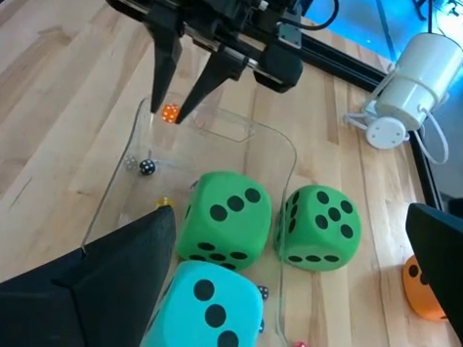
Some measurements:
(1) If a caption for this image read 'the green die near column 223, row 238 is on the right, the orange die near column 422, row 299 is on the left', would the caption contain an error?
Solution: yes
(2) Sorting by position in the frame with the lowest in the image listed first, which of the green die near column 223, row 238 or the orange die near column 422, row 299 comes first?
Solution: the orange die
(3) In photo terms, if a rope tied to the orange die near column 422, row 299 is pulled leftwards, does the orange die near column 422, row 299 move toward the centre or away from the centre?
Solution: toward the centre
